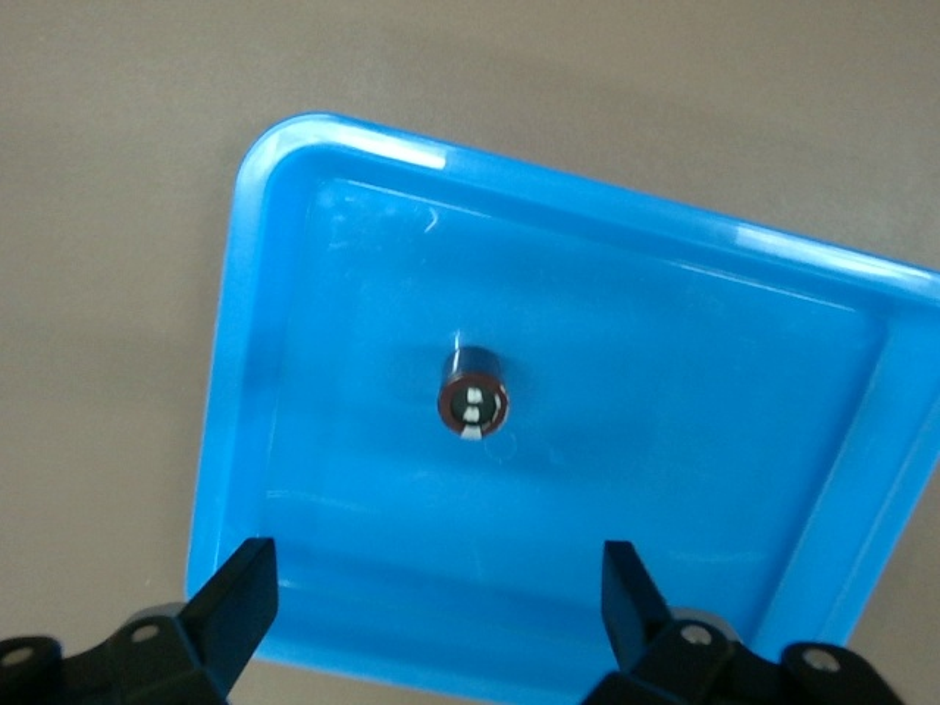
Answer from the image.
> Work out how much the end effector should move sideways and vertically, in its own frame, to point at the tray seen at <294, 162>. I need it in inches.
left: 2.5, up: 5.3
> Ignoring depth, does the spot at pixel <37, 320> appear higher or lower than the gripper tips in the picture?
higher
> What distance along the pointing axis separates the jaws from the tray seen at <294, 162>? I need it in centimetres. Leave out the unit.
7.7
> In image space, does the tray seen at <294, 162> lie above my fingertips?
yes
